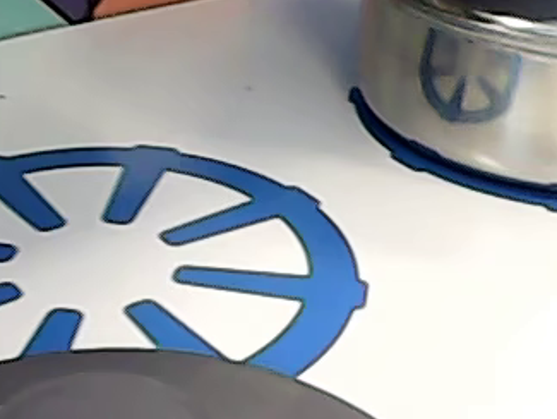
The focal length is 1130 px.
In the comparison between the point at [48, 103] and the point at [192, 255], the closer to the camera is the point at [192, 255].
Seen from the camera, the point at [381, 270] lies at a depth of 19.3 centimetres.
The distance from the camera to the point at [388, 194] comes out to 21.9 centimetres.
The distance of the white counter at [496, 354] from the point at [192, 255] is about 5.5 centimetres.
As the crow flies, the point at [381, 270] to the point at [329, 340] is 2.4 centimetres.
The picture puts the white counter at [496, 354] at a depth of 17.2 centimetres.
